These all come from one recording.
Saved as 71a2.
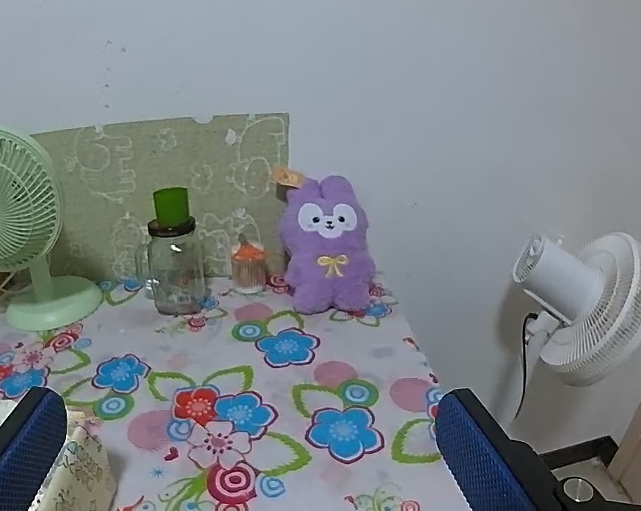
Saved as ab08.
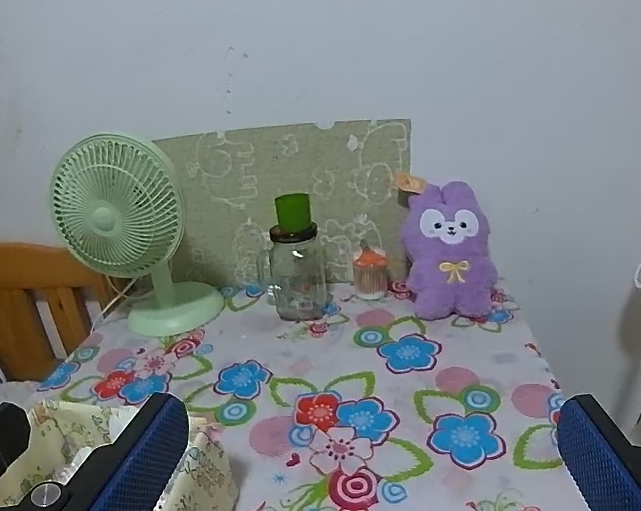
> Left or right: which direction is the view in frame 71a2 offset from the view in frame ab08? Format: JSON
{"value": "right"}
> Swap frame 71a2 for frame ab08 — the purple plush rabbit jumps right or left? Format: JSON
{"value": "right"}
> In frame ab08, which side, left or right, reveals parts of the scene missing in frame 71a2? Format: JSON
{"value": "left"}
